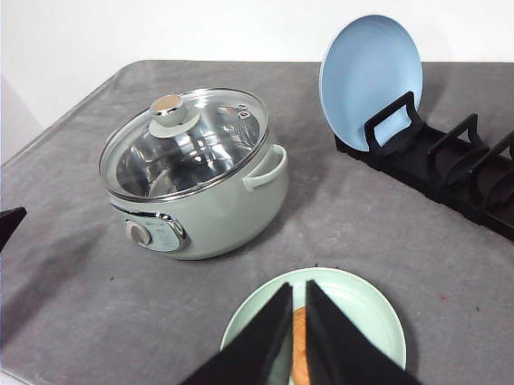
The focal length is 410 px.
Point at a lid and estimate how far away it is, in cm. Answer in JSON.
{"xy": [196, 144], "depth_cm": 63.8}
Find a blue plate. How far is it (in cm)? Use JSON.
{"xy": [372, 62], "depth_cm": 63.8}
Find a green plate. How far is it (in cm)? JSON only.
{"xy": [365, 306], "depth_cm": 47.3}
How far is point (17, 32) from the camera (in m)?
1.256
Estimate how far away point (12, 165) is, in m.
0.875
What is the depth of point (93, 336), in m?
0.530
